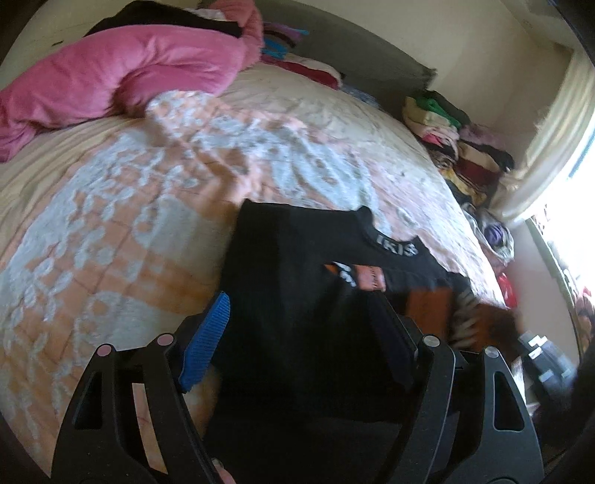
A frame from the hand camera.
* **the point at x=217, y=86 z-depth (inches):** 17.4
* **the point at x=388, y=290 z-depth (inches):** 10.2
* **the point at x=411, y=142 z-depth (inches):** 43.4
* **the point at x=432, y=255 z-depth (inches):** 14.1
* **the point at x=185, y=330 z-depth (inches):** 3.1
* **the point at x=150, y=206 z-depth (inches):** 8.2
